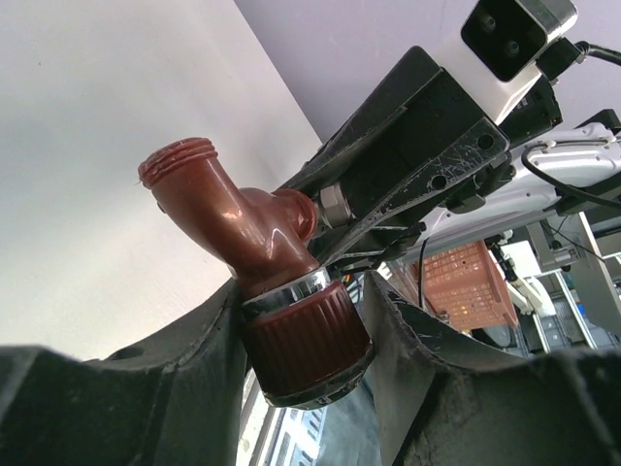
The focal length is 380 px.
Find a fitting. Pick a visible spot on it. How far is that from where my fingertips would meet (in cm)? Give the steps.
Where the fingertips would meet: at (307, 280), depth ≈ 14.9 cm
Fitting: at (307, 342), depth ≈ 10.5 cm
Ahead = object depth - fingertip depth = 10.5 - 14.9 = -4.4 cm
Right of the fingertips ≈ 0.0 cm
Down from the fingertips ≈ 1.2 cm
Distance = √(ahead² + right² + down²) = √((-4.4)² + 0.0² + 1.2²) = 4.6 cm
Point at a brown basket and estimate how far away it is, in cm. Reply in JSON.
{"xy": [464, 283], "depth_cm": 89.0}
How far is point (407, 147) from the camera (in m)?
0.237
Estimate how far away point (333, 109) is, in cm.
77.6
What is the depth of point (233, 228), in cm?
10.5
